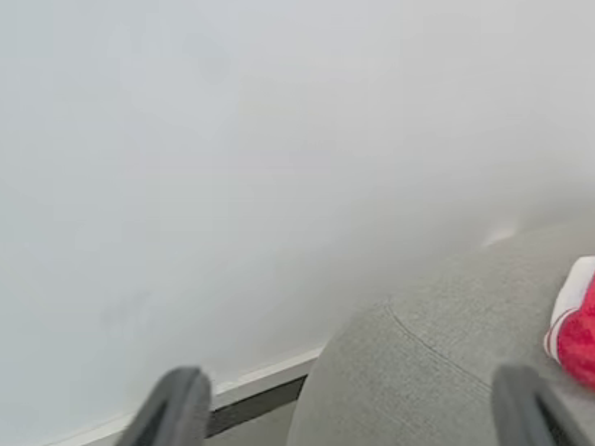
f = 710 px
[request] dist pixel [19, 223] to pixel [504, 87]? I need it in centimetres.
[reply] About 62.4 cm.
[request] How much deeper does pixel [503, 147] sit in the image than pixel [120, 160]? I need it in centimetres.
[reply] About 39.2 cm.
[request] How far back from the lens is pixel [19, 223]? I need it in centimetres.
[reply] About 55.2 cm.
[request] What is the direct line distance between pixel [120, 160] and pixel [503, 147]? I need it in centimetres.
[reply] About 58.2 cm.
[request] Along the viewing direction, how far away is pixel [384, 375]? I need it in centimetres.
[reply] About 48.9 cm.
[request] Give the 3D distance separating pixel [383, 394] and pixel [384, 375]. I need it in centimetres.
[reply] About 1.4 cm.
